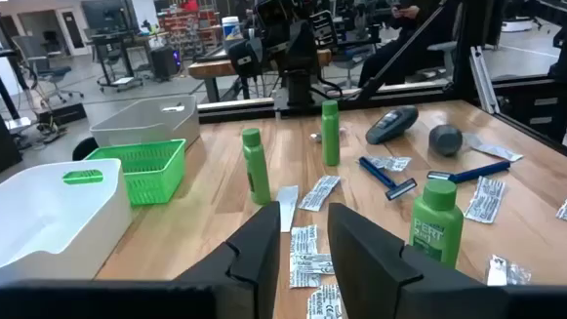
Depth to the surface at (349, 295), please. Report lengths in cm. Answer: Approx. 8.4 centimetres
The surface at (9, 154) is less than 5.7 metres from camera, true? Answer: Yes
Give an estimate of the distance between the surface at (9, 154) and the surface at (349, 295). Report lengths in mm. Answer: Approx. 4079 millimetres
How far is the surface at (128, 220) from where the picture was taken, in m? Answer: Approx. 0.404 metres
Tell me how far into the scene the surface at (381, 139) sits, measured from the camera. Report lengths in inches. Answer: Approx. 21.7 inches
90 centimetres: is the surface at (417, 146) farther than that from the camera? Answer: No
